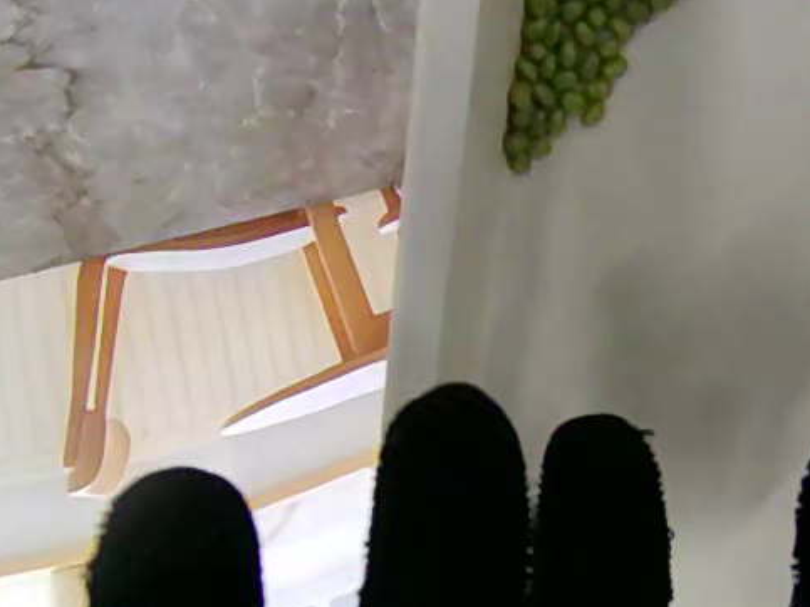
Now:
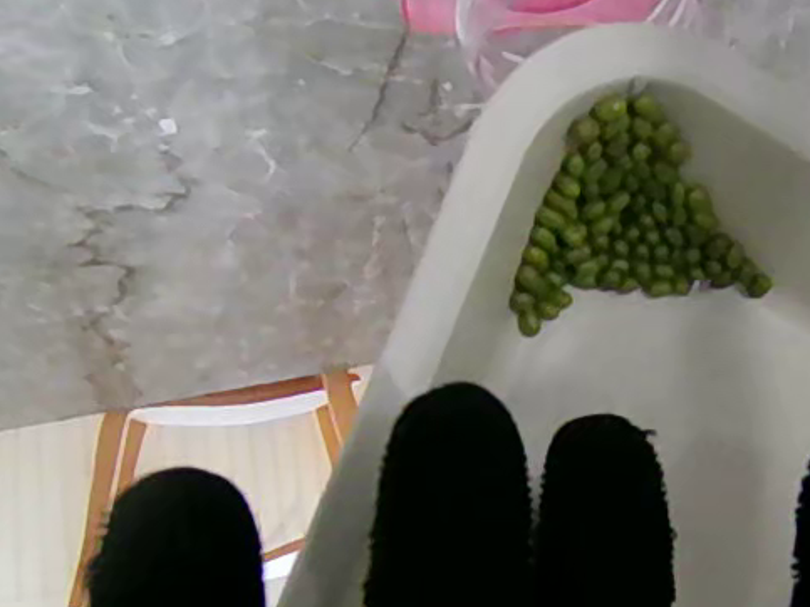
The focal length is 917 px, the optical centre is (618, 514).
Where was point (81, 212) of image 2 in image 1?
out of view
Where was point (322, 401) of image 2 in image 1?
[309, 238]
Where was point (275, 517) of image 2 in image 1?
[269, 368]
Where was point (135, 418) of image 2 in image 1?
[112, 266]
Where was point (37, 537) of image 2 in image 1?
[24, 394]
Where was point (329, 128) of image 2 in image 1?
out of view
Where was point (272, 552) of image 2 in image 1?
[268, 397]
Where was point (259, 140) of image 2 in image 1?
out of view
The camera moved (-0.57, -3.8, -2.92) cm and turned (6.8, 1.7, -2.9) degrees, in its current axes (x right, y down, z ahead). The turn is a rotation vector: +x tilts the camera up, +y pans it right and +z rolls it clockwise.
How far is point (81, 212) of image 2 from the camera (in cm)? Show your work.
In image 1: out of view, so can't triangulate
Estimated depth: about 38.6 cm
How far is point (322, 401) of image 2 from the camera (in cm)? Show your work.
In image 1: (309, 238)
Lens distortion: small
With the camera's turn undone = (309, 238) rotated by (-6.8, -1.7, 2.9) degrees = (299, 335)
Shift in y = 335 - 401 = -66 px
Pixels from centre = 335 - 514 = -179 px
Depth = (focal length * move down - pixels from centre * move ahead) / shift = (917 * (-3.8) - (-179) * (-2.92)) / (-66) = (-3484.6 - 522.68) / (-66) = -4007.28 / (-66) = 60.7 cm
